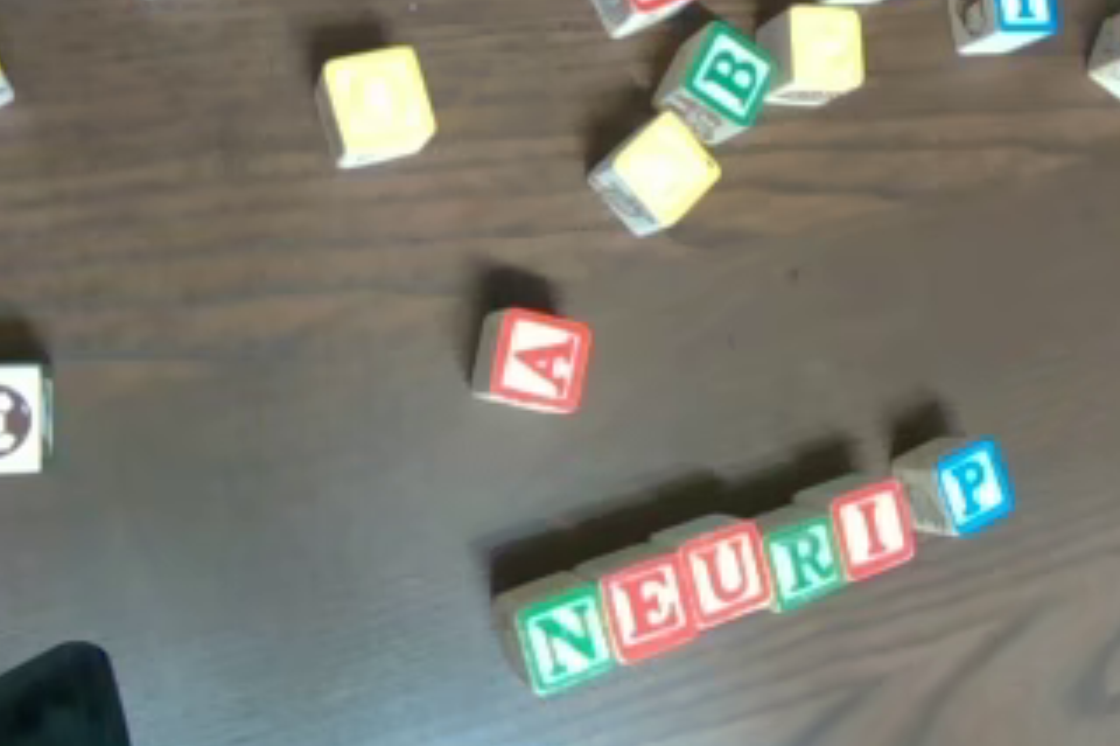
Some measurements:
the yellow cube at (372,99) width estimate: 1.3 inches
